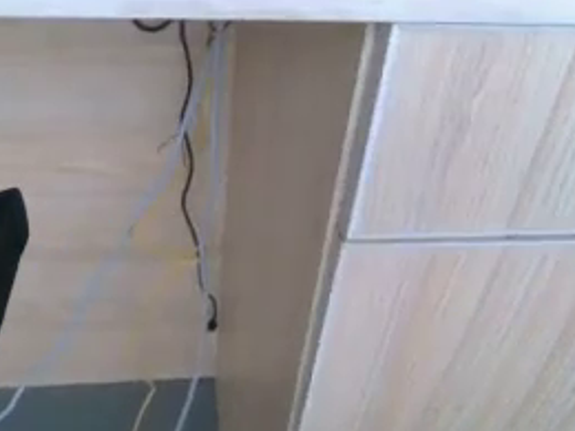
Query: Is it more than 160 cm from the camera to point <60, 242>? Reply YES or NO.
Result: NO.
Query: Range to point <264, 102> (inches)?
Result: Roughly 24.0 in.
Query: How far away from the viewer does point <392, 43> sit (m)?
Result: Roughly 0.323 m.
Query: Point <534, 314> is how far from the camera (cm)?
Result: Roughly 48.2 cm.
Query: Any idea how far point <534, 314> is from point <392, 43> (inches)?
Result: Roughly 9.6 in.
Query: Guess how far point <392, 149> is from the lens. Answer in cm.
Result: Roughly 36.4 cm.
